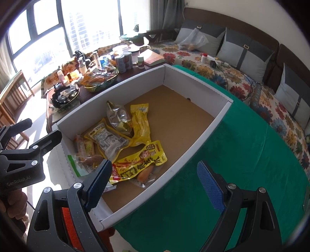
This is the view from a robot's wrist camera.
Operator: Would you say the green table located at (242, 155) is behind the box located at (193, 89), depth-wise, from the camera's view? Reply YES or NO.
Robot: NO
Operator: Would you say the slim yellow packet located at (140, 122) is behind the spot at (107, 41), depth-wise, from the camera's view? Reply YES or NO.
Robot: NO
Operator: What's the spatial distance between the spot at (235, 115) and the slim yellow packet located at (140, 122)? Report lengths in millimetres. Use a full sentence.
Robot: A straight line from the spot at (235, 115) to the slim yellow packet located at (140, 122) would be 391 millimetres long.
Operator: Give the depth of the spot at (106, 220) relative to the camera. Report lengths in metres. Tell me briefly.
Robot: The depth of the spot at (106, 220) is 0.15 metres.
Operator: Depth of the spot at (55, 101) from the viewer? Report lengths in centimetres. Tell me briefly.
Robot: The spot at (55, 101) is at a depth of 47 centimetres.
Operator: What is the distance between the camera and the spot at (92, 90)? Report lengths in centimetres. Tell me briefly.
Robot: The spot at (92, 90) sits 60 centimetres from the camera.
